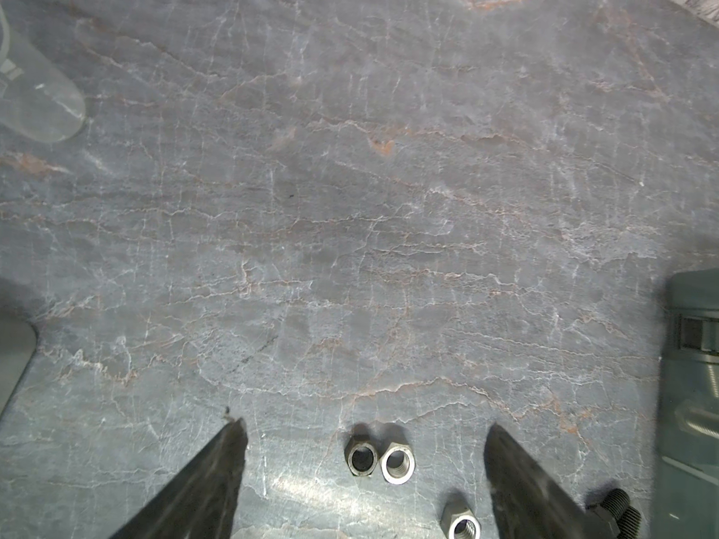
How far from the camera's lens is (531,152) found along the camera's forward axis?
252mm

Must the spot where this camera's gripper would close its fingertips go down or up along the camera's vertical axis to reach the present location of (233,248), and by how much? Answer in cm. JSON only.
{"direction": "up", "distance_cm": 6.3}

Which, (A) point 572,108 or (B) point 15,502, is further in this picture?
(A) point 572,108

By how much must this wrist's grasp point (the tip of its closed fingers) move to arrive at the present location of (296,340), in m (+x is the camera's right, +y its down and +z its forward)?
(-0.044, -0.004, 0.114)

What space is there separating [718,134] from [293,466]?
0.468 meters

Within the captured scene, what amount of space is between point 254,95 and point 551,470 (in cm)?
34.4

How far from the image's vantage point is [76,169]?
0.650 ft

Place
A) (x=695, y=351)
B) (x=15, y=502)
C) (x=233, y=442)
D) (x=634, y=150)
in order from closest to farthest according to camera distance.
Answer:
(x=233, y=442) → (x=15, y=502) → (x=695, y=351) → (x=634, y=150)

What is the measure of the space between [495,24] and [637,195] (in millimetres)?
189

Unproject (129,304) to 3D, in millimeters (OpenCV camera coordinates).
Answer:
(-149, 21, 196)

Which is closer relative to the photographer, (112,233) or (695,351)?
(112,233)

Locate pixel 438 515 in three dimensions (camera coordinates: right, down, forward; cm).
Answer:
(5.6, 16.3, 21.3)

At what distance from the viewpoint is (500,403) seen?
228mm

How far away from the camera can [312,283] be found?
0.215m

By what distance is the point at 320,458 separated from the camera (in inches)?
8.08

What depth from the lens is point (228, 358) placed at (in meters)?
0.202

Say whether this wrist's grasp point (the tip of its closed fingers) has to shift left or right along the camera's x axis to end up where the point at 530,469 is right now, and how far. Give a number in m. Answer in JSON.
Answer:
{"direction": "right", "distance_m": 0.039}

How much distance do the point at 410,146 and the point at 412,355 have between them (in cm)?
15.0

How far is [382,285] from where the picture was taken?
0.729 feet

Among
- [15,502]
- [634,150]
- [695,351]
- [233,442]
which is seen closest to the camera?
[233,442]

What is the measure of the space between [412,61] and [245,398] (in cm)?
26.9

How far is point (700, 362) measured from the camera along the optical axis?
0.747ft

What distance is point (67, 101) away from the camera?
0.623 feet

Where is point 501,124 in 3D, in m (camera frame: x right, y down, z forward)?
(0.119, -0.113, 0.250)

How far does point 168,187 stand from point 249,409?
15.1cm

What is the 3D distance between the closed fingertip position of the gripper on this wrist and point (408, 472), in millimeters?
141

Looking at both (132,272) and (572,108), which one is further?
(572,108)
